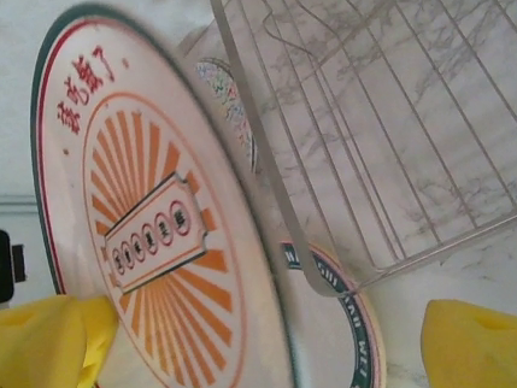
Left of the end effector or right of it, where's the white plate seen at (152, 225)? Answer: left
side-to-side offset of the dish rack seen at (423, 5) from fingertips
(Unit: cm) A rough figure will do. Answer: 14 to the right
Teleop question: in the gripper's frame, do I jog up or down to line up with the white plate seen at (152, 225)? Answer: down
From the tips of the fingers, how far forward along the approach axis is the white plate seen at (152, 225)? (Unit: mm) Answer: 63
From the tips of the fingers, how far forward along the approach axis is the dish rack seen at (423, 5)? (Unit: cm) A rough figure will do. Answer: 34
